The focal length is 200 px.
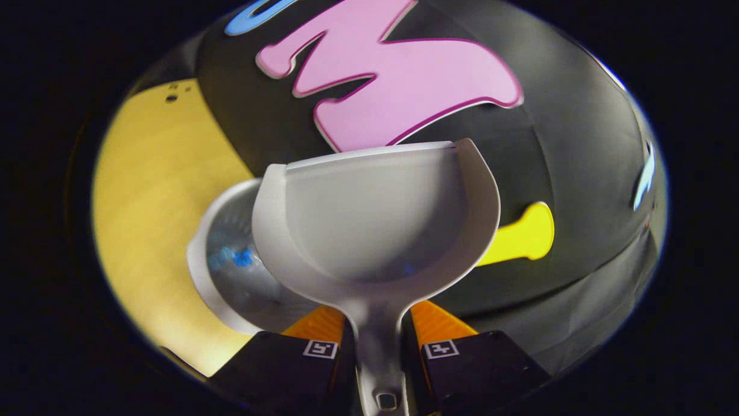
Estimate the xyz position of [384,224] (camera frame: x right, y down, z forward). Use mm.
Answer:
(12, 15, 154)

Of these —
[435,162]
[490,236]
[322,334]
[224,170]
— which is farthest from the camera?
[224,170]

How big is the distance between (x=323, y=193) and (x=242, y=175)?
23.9 centimetres

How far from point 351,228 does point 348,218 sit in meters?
0.01

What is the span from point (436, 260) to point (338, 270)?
7.8cm

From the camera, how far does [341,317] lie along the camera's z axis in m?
0.10

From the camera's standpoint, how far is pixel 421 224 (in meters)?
0.15

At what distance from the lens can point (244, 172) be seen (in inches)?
11.84

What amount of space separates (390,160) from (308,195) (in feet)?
0.27

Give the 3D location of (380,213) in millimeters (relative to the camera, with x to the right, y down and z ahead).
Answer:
(9, 5, 156)

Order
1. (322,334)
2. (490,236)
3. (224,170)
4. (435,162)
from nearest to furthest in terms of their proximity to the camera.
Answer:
1. (322,334)
2. (490,236)
3. (435,162)
4. (224,170)

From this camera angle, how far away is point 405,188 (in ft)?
0.52

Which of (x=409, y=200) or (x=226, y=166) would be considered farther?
(x=226, y=166)

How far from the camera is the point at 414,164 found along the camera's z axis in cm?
15.9

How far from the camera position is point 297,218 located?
16.4 cm

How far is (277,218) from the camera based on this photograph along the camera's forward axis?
0.15 m

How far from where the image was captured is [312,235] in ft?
0.52

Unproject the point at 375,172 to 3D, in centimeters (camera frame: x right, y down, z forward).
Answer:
(0.5, -3.4, 16.2)

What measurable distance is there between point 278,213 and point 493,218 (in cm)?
17.7

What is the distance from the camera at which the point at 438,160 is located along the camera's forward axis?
15.8 centimetres

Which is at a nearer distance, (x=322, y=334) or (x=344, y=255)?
(x=322, y=334)
